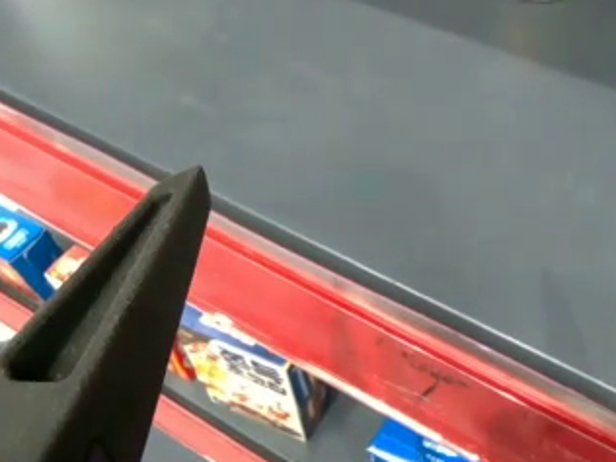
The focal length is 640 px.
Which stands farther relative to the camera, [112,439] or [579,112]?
[579,112]

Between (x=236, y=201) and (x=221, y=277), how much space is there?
29 millimetres

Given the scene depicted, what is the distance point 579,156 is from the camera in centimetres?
24.8

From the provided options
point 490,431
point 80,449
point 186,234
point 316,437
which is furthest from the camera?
point 316,437

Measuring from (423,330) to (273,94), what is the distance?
0.126m

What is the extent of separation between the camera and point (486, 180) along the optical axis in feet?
0.808

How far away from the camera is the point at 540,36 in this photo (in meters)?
0.292

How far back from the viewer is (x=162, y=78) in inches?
11.42

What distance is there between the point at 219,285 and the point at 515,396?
11.7cm

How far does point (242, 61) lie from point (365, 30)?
5.9cm

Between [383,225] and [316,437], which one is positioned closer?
[383,225]

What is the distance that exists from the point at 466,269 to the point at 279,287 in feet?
0.221

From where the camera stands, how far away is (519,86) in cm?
27.3

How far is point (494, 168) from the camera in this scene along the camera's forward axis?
0.817ft

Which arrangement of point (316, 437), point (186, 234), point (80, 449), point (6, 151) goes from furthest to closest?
1. point (316, 437)
2. point (6, 151)
3. point (186, 234)
4. point (80, 449)

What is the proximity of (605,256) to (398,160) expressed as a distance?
0.289ft

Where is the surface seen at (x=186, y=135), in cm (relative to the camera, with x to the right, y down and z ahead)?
(-4.8, -3.9, 26.9)

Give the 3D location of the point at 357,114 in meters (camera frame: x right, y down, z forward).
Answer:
(0.022, -0.049, 0.269)

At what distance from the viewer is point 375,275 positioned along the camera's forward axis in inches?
8.88

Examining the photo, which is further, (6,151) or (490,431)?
(6,151)

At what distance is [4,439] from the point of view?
0.073m

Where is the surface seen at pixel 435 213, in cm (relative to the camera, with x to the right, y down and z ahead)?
(4.9, -0.7, 23.9)

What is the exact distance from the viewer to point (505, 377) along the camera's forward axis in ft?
0.654
